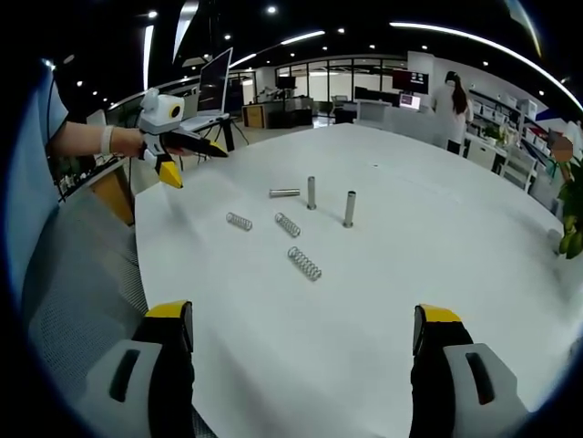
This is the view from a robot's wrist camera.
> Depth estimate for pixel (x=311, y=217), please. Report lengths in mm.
approx. 321 mm
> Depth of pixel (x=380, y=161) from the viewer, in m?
approx. 0.527 m
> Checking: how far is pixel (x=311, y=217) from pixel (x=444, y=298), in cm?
approx. 24.1 cm
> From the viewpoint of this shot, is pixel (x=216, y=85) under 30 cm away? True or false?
false
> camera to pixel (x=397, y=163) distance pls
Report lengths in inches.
approx. 20.4 in
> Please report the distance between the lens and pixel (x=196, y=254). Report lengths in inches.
approx. 10.4 in
